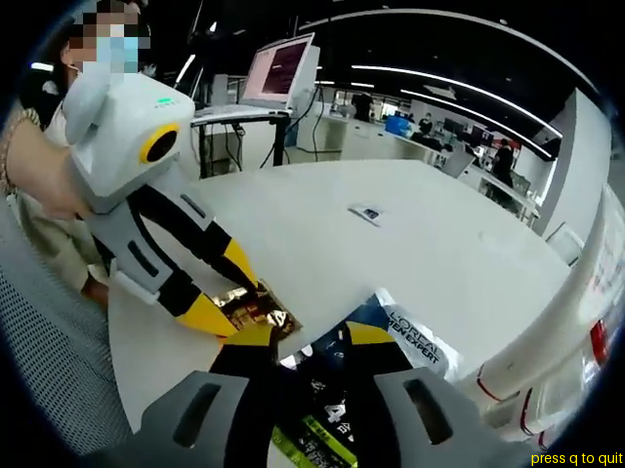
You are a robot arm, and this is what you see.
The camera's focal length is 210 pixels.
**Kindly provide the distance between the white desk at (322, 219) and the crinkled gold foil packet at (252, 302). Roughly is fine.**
17 centimeters

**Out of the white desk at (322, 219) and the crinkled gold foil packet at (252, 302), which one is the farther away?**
The white desk

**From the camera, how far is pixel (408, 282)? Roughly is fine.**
21 centimeters

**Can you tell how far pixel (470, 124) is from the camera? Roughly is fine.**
334 centimeters

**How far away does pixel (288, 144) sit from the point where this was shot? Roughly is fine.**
362 centimeters

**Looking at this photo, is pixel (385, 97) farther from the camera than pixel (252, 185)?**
Yes

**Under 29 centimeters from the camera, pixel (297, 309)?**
Yes

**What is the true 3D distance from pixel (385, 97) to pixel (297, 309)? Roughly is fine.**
612 centimeters

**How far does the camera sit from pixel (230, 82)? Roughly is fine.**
377 centimeters

